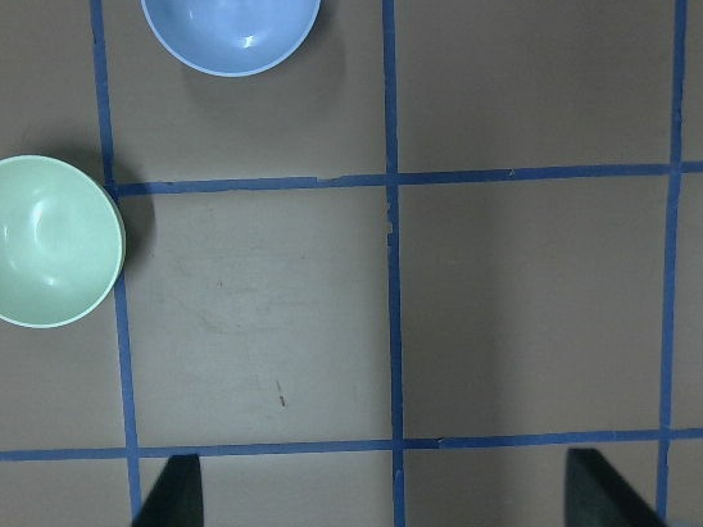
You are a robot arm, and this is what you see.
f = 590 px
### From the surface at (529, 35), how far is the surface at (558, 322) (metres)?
Roughly 0.248m.

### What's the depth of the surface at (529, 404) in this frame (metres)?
Somewhere near 0.545m.

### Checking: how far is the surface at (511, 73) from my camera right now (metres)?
Around 0.500m.

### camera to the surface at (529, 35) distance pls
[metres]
Its depth is about 0.495m.

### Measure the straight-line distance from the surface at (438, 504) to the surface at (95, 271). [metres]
Looks like 0.373m.

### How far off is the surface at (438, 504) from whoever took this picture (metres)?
It's roughly 0.557m from the lens.

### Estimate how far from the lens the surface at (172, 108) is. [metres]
The surface at (172, 108) sits about 0.498m away.

